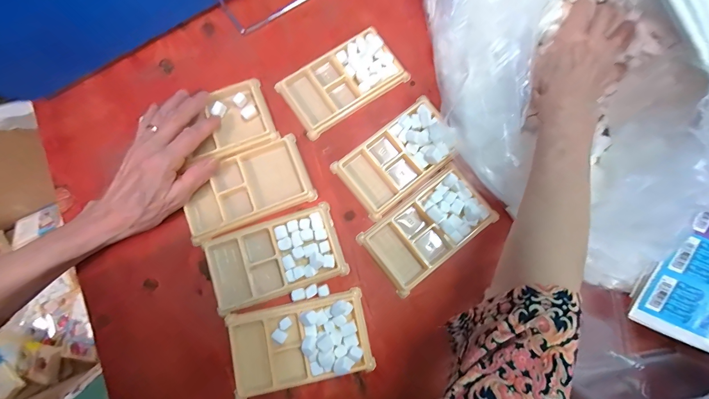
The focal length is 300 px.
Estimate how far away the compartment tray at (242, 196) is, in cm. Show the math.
Edges: (184, 212), (305, 166)
Real size ≈ 13.8 cm
Apparent size = √((305 − 184)² + (212 − 166)²) = 129 px
Depth = focal length × real size / apparent size = 300 × 13.8 / 129 = 32.1 cm
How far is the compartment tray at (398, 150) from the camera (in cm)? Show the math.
Edges: (350, 190), (440, 116)
Real size ≈ 13.0 cm
Apparent size = √((440 − 350)² + (190 − 116)²) = 117 px
Depth = focal length × real size / apparent size = 300 × 13.0 / 117 = 33.3 cm
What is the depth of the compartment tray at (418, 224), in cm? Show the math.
Edges: (380, 267), (474, 189)
Real size ≈ 13.1 cm
Apparent size = √((474 − 380)² + (267 − 189)²) = 122 px
Depth = focal length × real size / apparent size = 300 × 13.1 / 122 = 32.2 cm
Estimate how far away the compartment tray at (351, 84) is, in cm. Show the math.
Edges: (293, 112), (390, 50)
Real size ≈ 13.3 cm
Apparent size = √((390 − 293)² + (112 − 50)²) = 115 px
Depth = focal length × real size / apparent size = 300 × 13.3 / 115 = 34.7 cm
